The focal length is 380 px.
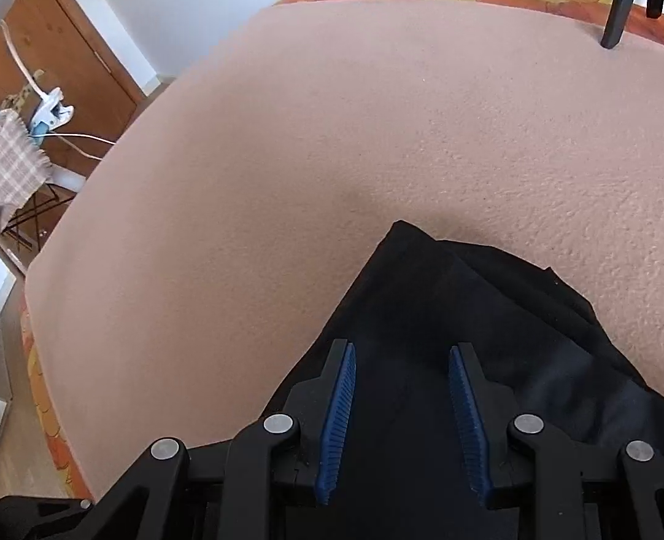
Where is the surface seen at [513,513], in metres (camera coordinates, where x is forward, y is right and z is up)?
(0.110, 0.064, -0.093)

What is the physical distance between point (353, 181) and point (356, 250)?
4.7 centimetres

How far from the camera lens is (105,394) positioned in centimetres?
22.7

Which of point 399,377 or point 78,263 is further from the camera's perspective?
point 78,263

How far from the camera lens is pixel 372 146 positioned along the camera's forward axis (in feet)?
0.736

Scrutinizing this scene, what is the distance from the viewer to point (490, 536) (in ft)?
0.357

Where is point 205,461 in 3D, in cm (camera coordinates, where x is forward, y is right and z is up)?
(7.4, -3.0, -4.2)

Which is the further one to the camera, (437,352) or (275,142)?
(275,142)

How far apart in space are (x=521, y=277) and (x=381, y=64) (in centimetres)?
20.9

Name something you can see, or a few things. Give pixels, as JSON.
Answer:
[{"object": "pants", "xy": [456, 311]}]

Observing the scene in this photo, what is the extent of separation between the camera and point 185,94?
0.391 m

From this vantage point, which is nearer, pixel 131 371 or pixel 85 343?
pixel 131 371

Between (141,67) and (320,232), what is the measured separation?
1667 mm

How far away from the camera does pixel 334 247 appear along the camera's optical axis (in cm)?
20.0

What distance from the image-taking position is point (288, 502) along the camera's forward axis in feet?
0.223

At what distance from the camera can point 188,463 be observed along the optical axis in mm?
73

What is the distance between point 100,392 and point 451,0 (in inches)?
17.43

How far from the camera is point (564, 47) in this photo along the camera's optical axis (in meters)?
0.206
